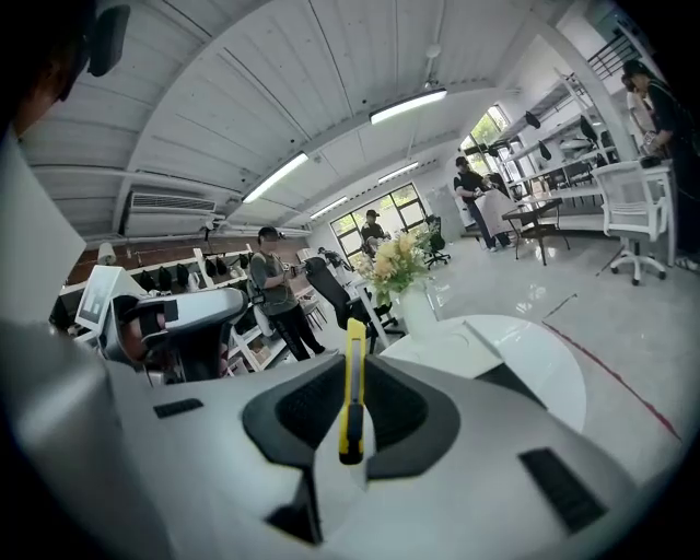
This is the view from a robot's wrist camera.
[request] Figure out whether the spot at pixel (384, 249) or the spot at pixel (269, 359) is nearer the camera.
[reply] spot at pixel (384, 249)
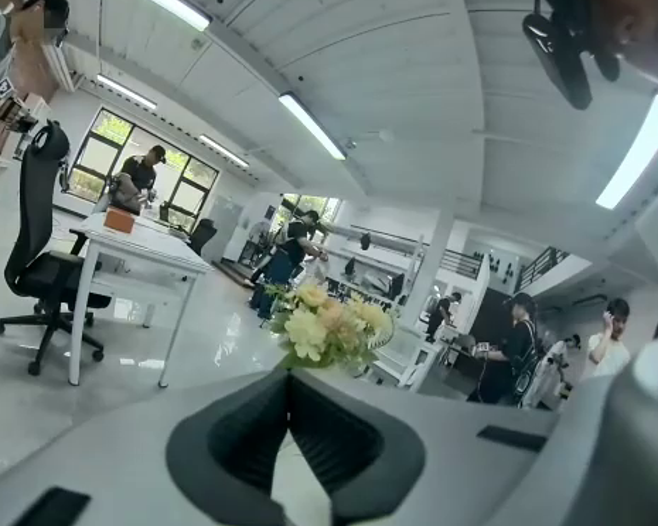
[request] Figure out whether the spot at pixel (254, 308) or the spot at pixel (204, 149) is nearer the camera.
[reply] spot at pixel (254, 308)
